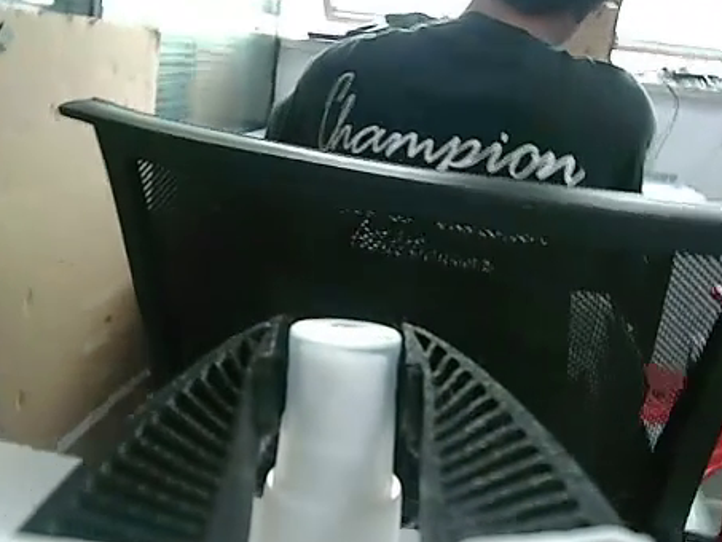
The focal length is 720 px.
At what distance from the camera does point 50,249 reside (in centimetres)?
108.9

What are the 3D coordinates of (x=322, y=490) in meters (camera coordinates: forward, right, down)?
(0.133, -0.007, 0.040)

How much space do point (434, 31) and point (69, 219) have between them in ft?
2.373

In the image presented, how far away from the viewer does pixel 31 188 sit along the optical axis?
1.022m

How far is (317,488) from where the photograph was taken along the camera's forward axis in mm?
133

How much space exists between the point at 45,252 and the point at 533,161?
781 mm

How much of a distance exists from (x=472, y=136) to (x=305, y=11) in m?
1.617

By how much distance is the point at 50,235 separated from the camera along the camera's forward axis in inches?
42.63

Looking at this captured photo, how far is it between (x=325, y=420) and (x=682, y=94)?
2.071m

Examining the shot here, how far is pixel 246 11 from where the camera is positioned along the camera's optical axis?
5.466ft

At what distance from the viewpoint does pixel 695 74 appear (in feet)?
6.380

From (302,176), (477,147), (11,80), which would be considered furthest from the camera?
(11,80)

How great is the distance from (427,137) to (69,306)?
781 millimetres

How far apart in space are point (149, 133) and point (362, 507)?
401mm

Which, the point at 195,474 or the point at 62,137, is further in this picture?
the point at 62,137

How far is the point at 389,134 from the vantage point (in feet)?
2.052

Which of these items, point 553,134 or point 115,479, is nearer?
point 115,479

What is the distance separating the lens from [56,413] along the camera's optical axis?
3.910 feet

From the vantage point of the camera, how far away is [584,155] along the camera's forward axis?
60.5cm

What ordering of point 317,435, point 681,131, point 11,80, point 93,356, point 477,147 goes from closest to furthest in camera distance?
point 317,435 < point 477,147 < point 11,80 < point 93,356 < point 681,131

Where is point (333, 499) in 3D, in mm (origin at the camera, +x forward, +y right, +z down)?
(133, -5, 41)

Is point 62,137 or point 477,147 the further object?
point 62,137

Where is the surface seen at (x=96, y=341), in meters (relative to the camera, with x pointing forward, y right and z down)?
(1.263, -0.457, 0.122)
